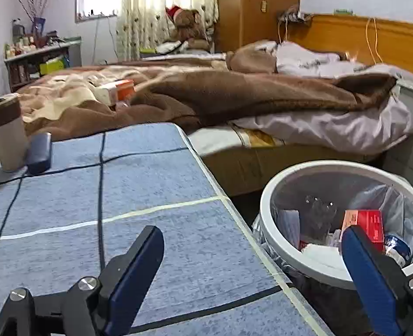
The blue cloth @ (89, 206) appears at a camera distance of 34 centimetres.
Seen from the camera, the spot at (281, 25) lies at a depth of 190 centimetres.
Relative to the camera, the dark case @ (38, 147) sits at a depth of 46 centimetres.
